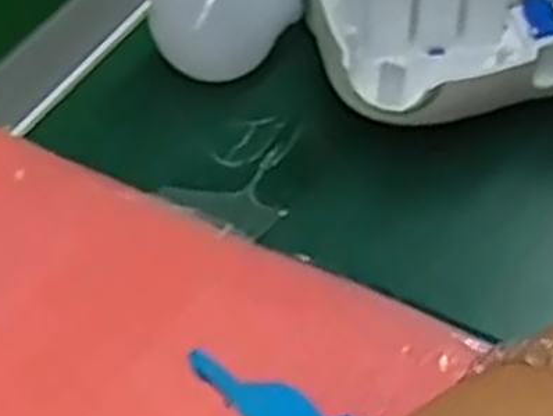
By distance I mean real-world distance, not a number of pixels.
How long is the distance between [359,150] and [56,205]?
0.477 feet

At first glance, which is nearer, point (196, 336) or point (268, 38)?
point (196, 336)

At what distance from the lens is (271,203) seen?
17.46 inches

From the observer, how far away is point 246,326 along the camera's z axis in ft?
1.278

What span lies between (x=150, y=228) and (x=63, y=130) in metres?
0.089

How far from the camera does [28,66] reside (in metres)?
0.538

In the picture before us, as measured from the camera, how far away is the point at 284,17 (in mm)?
484

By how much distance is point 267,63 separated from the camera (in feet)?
1.624

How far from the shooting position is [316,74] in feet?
1.572

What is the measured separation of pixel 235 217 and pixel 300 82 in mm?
84

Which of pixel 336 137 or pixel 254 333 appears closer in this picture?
pixel 254 333

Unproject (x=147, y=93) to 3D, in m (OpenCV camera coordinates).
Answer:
(-0.062, -0.055, 0.482)

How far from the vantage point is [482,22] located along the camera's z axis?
1.565ft

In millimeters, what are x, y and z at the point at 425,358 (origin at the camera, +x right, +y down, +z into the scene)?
(57, 57, 370)

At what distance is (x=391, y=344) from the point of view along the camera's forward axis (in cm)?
37.6

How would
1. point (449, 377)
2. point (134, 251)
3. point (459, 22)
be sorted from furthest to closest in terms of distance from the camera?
point (459, 22) > point (134, 251) > point (449, 377)

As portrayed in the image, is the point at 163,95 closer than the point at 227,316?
No

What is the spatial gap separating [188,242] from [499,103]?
6.27 inches

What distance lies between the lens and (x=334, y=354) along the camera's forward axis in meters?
0.379

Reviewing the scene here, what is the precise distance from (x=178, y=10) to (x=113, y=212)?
10.7 cm

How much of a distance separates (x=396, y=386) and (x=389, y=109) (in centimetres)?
12.8

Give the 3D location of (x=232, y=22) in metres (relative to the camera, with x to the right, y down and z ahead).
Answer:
(-0.020, -0.086, 0.468)

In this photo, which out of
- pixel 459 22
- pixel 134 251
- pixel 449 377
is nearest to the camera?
pixel 449 377
